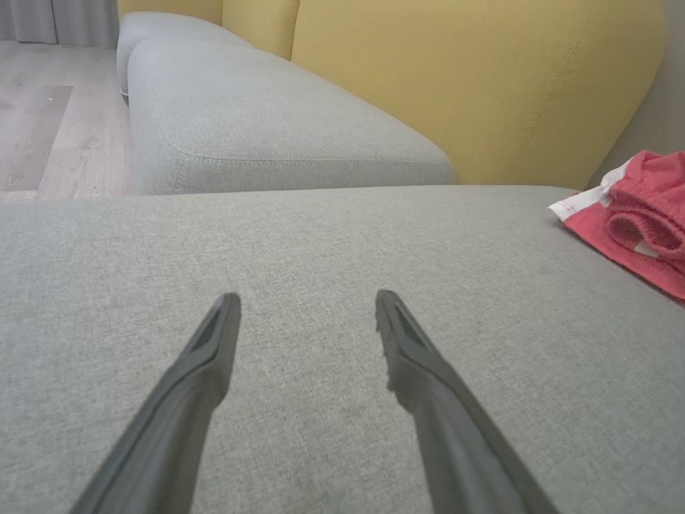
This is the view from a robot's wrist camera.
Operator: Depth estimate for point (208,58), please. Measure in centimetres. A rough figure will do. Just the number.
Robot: 88
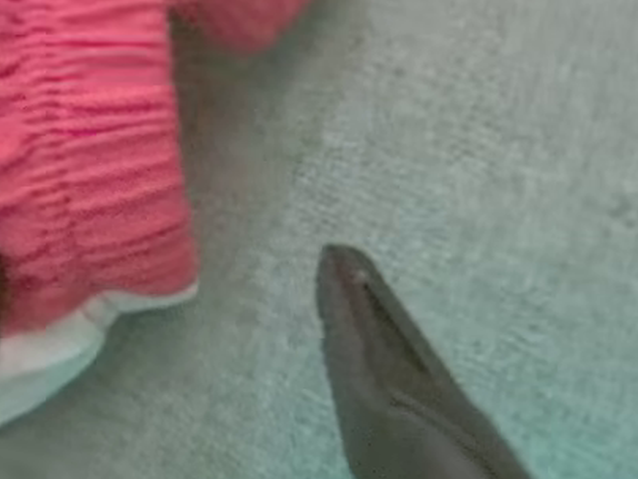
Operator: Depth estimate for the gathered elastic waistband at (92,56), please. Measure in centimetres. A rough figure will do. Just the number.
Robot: 10
